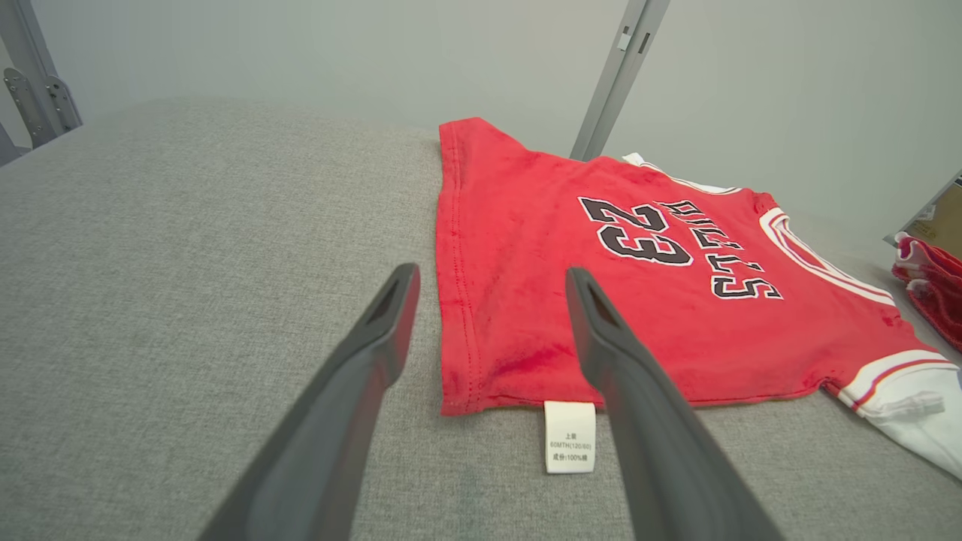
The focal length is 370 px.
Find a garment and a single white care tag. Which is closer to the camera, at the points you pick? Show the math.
Garment: pixel (518, 255), depth ≈ 24.6 cm
Single white care tag: pixel (570, 435), depth ≈ 16.9 cm
Depths: 16.9 < 24.6
Answer: single white care tag
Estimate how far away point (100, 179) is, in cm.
23.5
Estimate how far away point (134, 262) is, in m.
0.192
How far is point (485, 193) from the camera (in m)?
0.306
